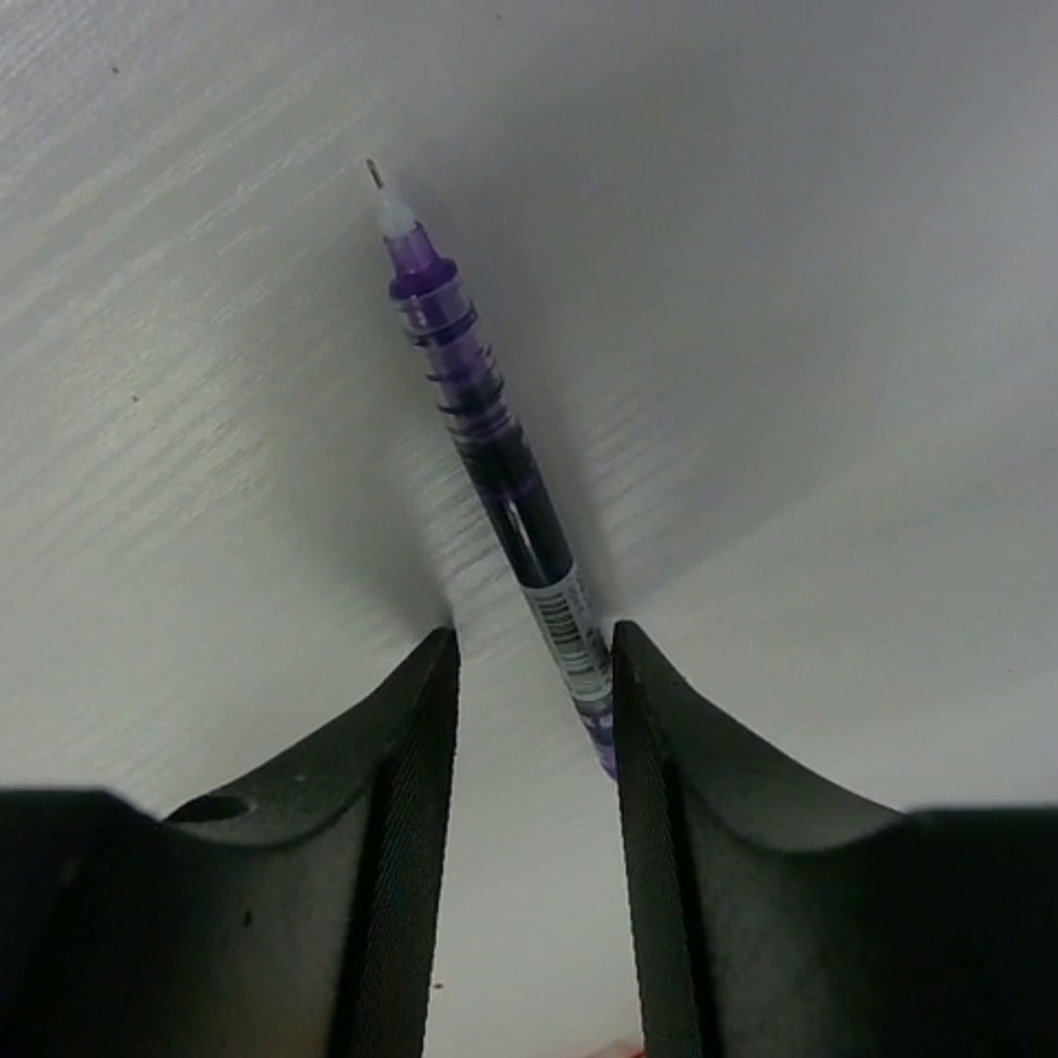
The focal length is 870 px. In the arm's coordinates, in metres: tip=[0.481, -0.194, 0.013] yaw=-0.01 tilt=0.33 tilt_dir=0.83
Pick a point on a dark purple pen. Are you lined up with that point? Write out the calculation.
Dark purple pen: at (428, 296)
Spot straight below the gripper: (524, 631)
Error right in the picture ≈ -0.013 m
Error up in the picture ≈ 0.065 m
Picture right, in the arm's axes = (cos(yaw), sin(yaw)) = (cos(-0.01), sin(-0.01)) = (1.000, -0.010)
Picture up, in the arm's axes = (-sin(yaw), cos(yaw)) = (0.010, 1.000)
Move = error right × picture right + error up × picture up = -0.013 × (1.000, -0.010) + 0.065 × (0.010, 1.000) = (-0.012, 0.065) m
New position = tip + move = (0.481, -0.194) + (-0.012, 0.065) = (0.469, -0.129) m
Length of the move = √((-0.012)² + 0.065²) = 0.066 m
Lined up (within 0.02 m)? 0.066 ≥ 0.02, so no
